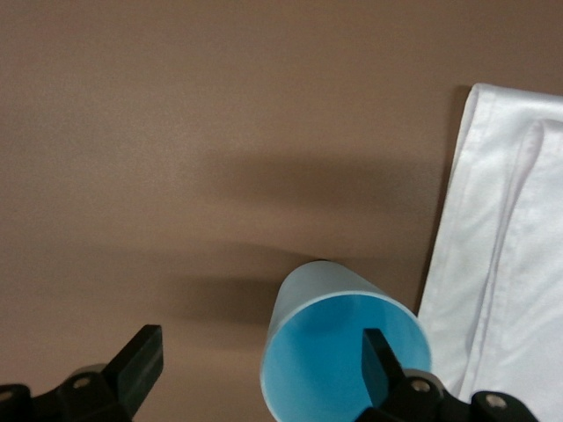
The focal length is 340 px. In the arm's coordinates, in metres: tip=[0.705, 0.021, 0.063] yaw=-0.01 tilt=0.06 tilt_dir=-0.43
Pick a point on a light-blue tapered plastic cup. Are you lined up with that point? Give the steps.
Light-blue tapered plastic cup: at (311, 381)
Going straight down, the gripper lands at: (262, 343)
Offset right in the image: about 0.026 m
Offset up in the image: about -0.035 m
Image right, in the arm's axes = (cos(yaw), sin(yaw)) = (cos(-0.01), sin(-0.01)) = (1.000, -0.010)
Image up, in the arm's axes = (-sin(yaw), cos(yaw)) = (0.010, 1.000)
Move = offset right * image right + offset up * image up = 0.026 * (1.000, -0.010) + (-0.035) * (0.010, 1.000) = (0.026, -0.035) m
Target = tip + move = (0.705, 0.021) + (0.026, -0.035) = (0.731, -0.014) m
Distance to move = sqrt(0.026^2 + (-0.035)^2) = 0.044 m
Lined up (within 0.02 m)? 0.044 >= 0.02, so no
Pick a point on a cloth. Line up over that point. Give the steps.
Cloth: at (491, 312)
Going straight down, the gripper lands at: (262, 343)
Offset right in the image: about 0.156 m
Offset up in the image: about -0.016 m (as if seen from straight overhead; perspective puts the point's pixel above the landing spot)
Image right, in the arm's axes = (cos(yaw), sin(yaw)) = (cos(-0.01), sin(-0.01)) = (1.000, -0.010)
Image up, in the arm's axes = (-sin(yaw), cos(yaw)) = (0.010, 1.000)
Move = offset right * image right + offset up * image up = 0.156 * (1.000, -0.010) + (-0.016) * (0.010, 1.000) = (0.156, -0.018) m
Target = tip + move = (0.705, 0.021) + (0.156, -0.018) = (0.861, 0.003) m
Distance to move = sqrt(0.156^2 + (-0.018)^2) = 0.157 m
Already lined up (within 0.02 m)? 0.157 >= 0.02, so no
